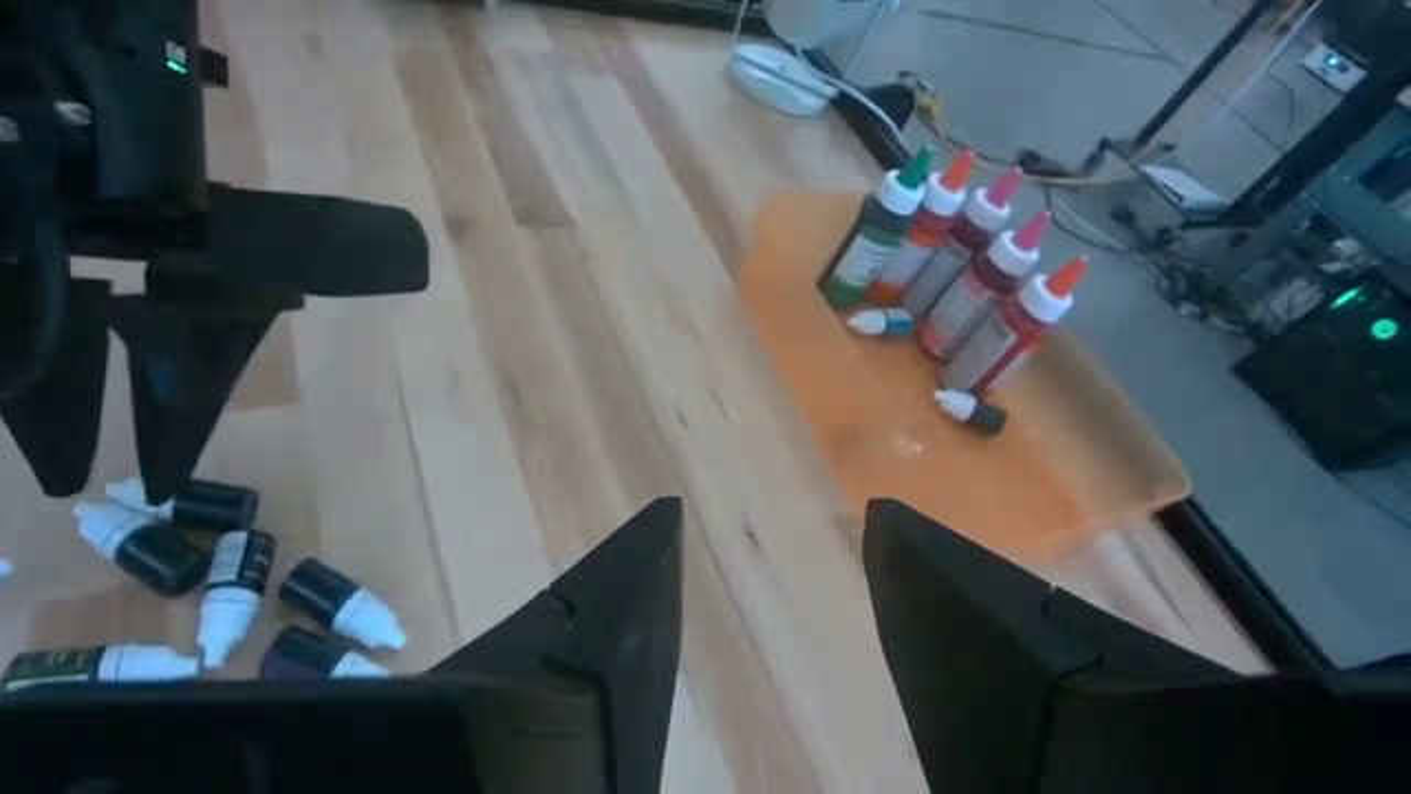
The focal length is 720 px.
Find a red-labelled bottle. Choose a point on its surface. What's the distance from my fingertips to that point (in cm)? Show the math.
Where the fingertips would meet: at (776, 524), depth: about 10.9 cm
Red-labelled bottle: at (1010, 331), depth: about 43.6 cm
Forward = object depth - fingertip depth = 43.6 - 10.9 = 32.7 cm
Right of the fingertips: about 17.4 cm
Down from the fingertips: about -6.1 cm
Straight-line distance = sqrt(forward^2 + right^2 + down^2) = sqrt(32.7^2 + 17.4^2 + (-6.1)^2) = 37.5 cm
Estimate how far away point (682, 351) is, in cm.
42.7
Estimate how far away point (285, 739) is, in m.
0.04
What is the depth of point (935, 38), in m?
3.38
